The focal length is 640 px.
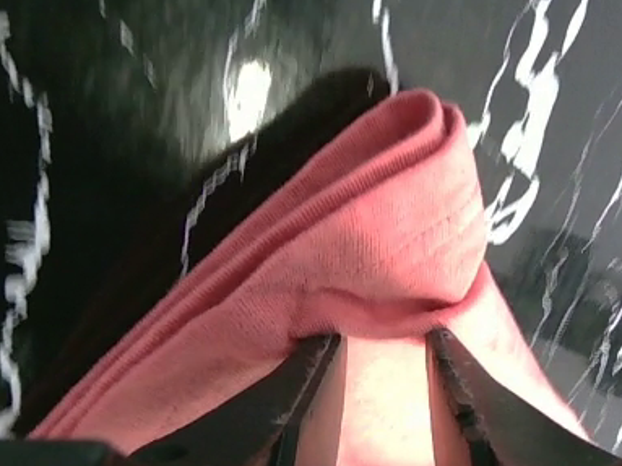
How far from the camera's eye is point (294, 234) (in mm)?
124

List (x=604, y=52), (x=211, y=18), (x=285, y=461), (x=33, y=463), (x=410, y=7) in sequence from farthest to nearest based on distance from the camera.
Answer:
(x=604, y=52)
(x=410, y=7)
(x=211, y=18)
(x=285, y=461)
(x=33, y=463)

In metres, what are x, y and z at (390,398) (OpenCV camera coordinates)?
(0.020, 0.041, 0.153)

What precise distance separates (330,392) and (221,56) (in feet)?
0.207

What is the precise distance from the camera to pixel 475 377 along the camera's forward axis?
0.101m

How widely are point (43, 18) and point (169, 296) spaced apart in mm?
52

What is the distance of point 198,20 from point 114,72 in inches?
0.61

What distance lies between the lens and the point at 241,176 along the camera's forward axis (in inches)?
4.73

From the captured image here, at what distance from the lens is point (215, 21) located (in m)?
0.105

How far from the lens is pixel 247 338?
0.125 m

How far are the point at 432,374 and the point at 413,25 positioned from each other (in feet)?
0.228

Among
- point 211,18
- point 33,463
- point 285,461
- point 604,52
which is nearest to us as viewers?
point 33,463

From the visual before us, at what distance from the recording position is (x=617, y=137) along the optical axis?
19.2 centimetres

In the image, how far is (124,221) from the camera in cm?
11.1

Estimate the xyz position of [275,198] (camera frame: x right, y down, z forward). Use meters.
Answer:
(-0.007, -0.007, 0.125)

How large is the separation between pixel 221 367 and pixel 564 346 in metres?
0.163

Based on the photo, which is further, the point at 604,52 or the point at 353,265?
the point at 604,52

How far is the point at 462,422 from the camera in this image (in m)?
0.083

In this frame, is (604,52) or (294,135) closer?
(294,135)

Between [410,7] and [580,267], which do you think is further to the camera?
[580,267]

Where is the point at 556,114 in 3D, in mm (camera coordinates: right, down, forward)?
(67, -33, 168)

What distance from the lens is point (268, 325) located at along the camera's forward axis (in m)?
0.126
